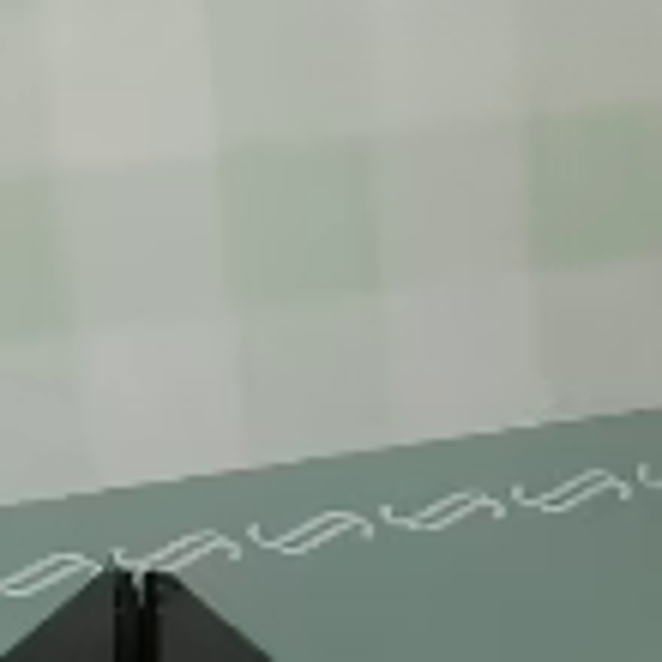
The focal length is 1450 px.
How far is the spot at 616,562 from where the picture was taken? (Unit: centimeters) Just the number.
39.2

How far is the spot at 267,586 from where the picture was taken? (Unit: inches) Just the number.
14.4

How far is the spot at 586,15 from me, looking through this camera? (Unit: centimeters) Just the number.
37.7

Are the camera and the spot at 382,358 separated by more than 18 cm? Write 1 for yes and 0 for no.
1

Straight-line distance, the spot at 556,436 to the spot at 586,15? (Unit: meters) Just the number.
0.107

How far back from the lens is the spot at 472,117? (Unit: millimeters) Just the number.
371

